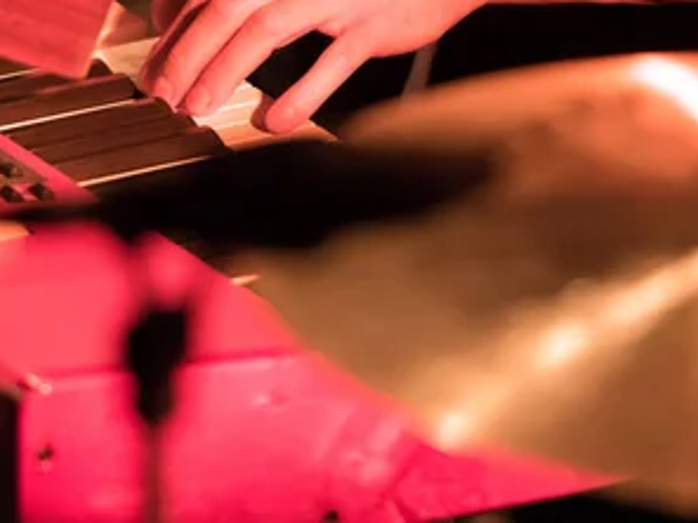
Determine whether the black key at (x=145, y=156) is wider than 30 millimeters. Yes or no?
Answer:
No
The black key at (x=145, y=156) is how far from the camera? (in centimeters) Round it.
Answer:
142
